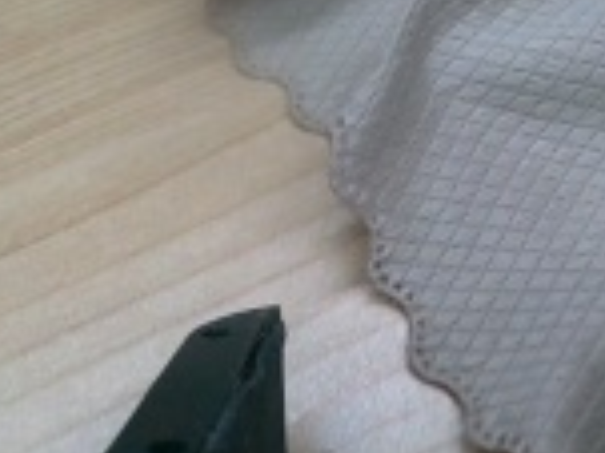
| depth to point (62,250) | 0.13 m |
| point (218,222) distance from viewpoint | 0.13 m |
| camera-to-point (502,346) distance | 0.10 m |
| estimated 3D distance, point (30,370) to point (502,346) | 0.06 m |
| point (30,406) to point (546,306) dist | 0.07 m |
| point (490,42) camera depth | 0.13 m |
| range point (490,42) to point (218,222) | 0.05 m |
| sensor-to-point (546,306) distance | 0.10 m |
